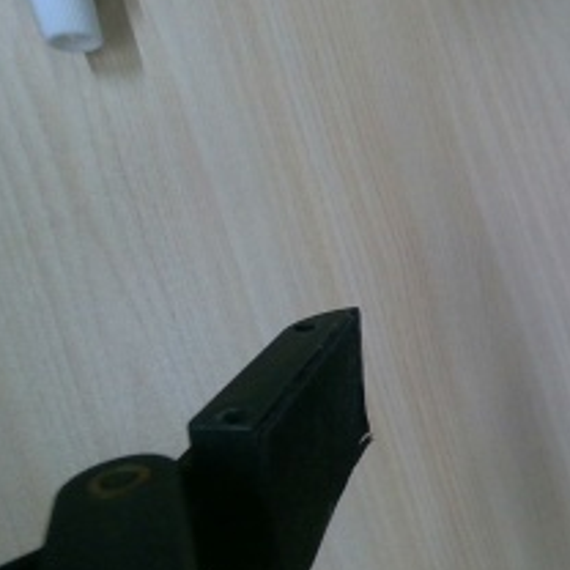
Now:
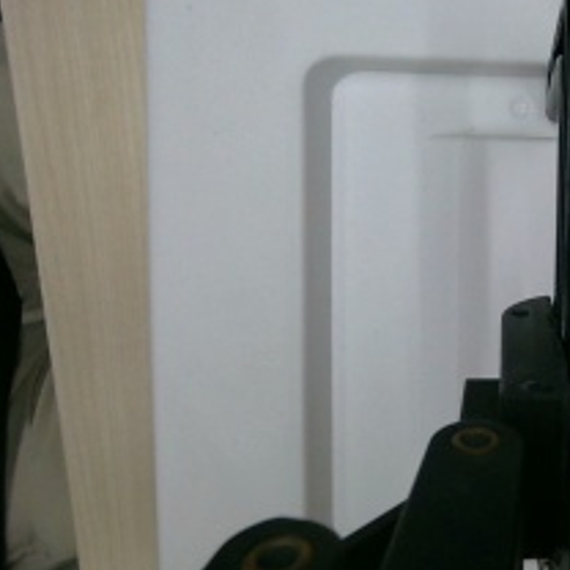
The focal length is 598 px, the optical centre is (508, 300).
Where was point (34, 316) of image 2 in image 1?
out of view
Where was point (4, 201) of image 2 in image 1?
out of view
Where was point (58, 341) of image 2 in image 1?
out of view
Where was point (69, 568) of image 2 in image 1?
out of view
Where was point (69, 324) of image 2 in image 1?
out of view
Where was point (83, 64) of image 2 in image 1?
out of view
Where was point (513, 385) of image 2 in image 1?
on the gripper
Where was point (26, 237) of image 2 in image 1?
out of view
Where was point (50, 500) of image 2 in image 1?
out of view
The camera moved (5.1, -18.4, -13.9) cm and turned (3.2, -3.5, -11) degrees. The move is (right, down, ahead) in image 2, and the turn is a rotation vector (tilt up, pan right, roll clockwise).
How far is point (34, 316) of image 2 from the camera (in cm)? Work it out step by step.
In image 1: out of view, so can't triangulate
Depth ≈ 39.1 cm
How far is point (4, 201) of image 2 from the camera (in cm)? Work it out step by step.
In image 1: out of view, so can't triangulate
Depth ≈ 37.8 cm
